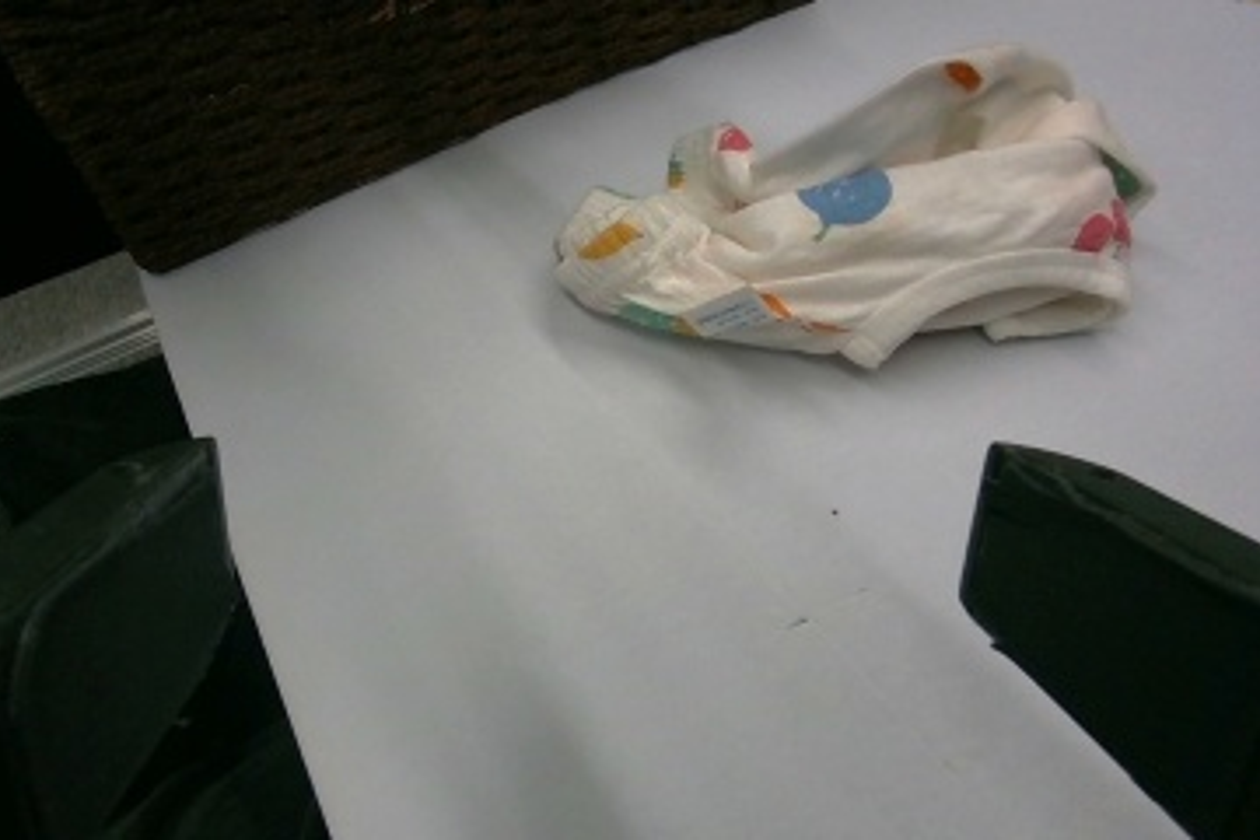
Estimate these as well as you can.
[INFO] pixel of the garment: (855,229)
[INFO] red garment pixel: not in the image
